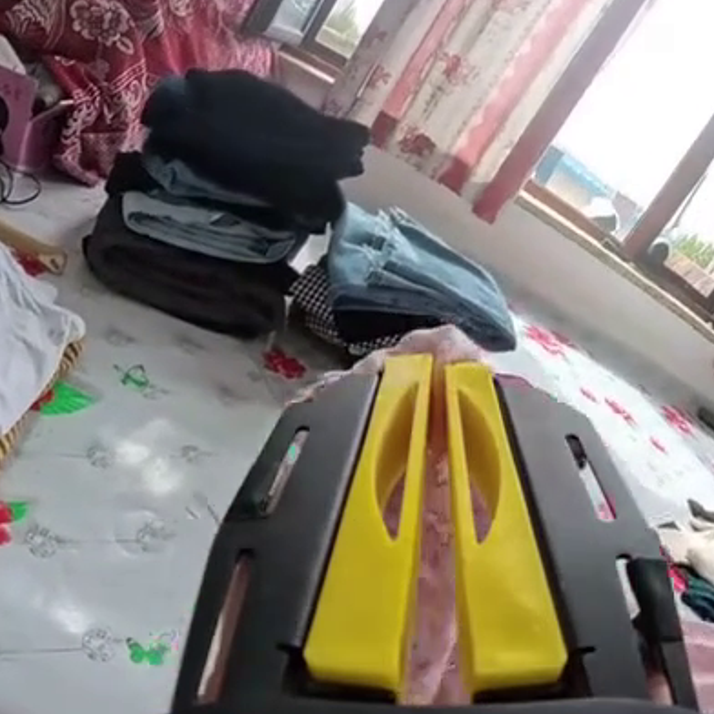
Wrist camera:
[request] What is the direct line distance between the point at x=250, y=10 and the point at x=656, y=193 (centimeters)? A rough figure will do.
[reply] Straight line: 232 centimeters.
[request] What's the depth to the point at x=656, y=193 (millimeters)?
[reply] Approximately 2512 millimeters.
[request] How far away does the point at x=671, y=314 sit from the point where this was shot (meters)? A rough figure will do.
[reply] 2.46 meters or so.
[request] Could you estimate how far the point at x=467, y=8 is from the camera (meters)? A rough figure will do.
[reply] The camera is 1.97 meters from the point at x=467, y=8.
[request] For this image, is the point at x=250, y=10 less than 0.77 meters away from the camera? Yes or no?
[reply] no
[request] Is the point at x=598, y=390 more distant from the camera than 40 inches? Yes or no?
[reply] yes
